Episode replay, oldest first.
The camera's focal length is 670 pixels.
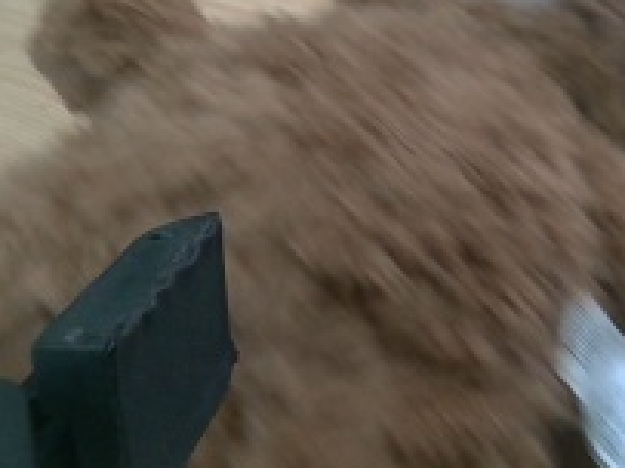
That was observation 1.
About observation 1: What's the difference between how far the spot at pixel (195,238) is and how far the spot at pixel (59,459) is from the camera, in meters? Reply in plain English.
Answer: Roughly 0.022 metres farther from the camera.
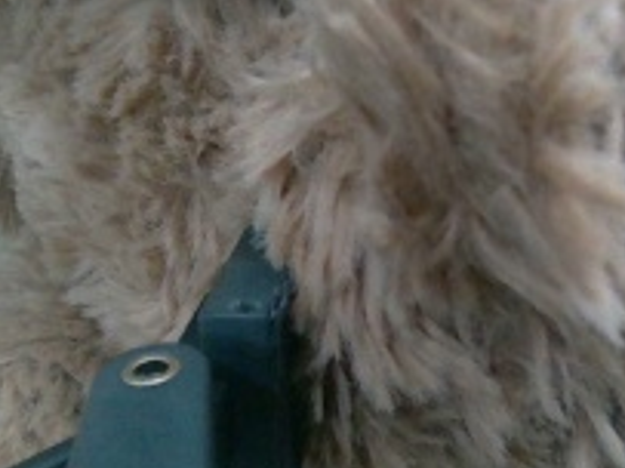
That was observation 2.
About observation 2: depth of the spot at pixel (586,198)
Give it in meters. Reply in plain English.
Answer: Looks like 0.060 metres.
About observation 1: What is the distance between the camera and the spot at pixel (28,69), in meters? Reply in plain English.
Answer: 0.402 metres.
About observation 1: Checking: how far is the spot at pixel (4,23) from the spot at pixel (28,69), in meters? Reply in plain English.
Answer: Close to 0.074 metres.
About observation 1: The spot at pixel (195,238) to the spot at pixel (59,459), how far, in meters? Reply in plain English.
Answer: Looks like 0.031 metres.
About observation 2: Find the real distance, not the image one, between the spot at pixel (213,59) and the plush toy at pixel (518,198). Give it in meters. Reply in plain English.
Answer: 0.048 metres
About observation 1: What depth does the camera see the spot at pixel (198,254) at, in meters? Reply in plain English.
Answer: The camera is 0.087 metres from the spot at pixel (198,254).
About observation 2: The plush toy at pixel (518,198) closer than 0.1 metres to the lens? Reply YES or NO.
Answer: YES
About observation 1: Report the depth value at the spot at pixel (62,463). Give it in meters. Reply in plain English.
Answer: Its depth is about 0.067 metres.
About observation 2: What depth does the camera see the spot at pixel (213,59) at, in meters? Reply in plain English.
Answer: About 0.091 metres.
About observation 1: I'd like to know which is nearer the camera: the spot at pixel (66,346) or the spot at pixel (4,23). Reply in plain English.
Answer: The spot at pixel (66,346) is in front.
